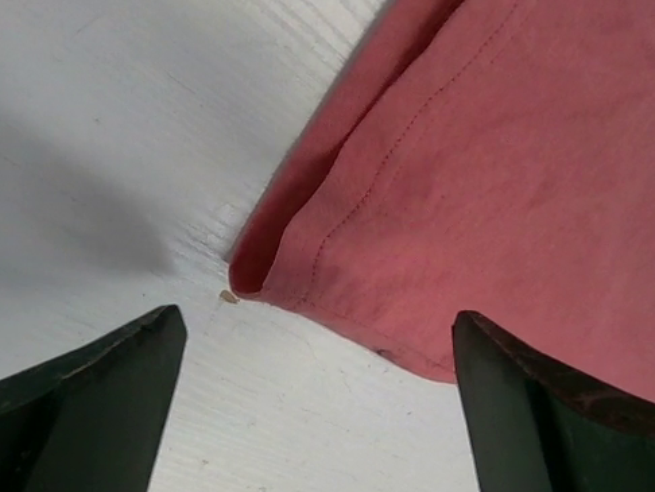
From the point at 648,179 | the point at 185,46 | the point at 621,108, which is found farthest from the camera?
the point at 648,179

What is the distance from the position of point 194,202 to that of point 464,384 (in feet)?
0.301

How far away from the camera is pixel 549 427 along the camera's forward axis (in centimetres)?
8.2

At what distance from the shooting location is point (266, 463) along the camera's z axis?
0.223 metres

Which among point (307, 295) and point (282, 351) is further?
point (282, 351)

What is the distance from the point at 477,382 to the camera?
0.126 m

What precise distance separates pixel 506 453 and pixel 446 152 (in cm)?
9.7

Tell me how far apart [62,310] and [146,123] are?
6.5 cm

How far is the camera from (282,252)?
0.157 meters

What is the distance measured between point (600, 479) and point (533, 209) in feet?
0.460

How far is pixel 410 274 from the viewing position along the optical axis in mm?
188

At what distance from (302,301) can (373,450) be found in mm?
113

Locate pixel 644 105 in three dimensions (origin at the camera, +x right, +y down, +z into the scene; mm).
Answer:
(112, -49, 184)

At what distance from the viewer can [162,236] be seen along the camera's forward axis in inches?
6.25

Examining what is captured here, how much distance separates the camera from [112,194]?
0.487ft

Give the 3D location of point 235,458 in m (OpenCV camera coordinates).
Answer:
(-0.038, 0.088, 0.216)

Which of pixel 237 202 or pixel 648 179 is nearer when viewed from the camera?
pixel 237 202

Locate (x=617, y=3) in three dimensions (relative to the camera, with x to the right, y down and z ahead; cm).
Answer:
(8.9, -7.4, 16.2)

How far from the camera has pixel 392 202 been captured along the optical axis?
0.171 metres

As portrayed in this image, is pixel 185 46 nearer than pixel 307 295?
Yes

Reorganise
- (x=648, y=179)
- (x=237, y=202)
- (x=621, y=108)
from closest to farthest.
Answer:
(x=237, y=202) → (x=621, y=108) → (x=648, y=179)

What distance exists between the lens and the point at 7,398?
0.275 feet

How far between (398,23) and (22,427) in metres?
0.130
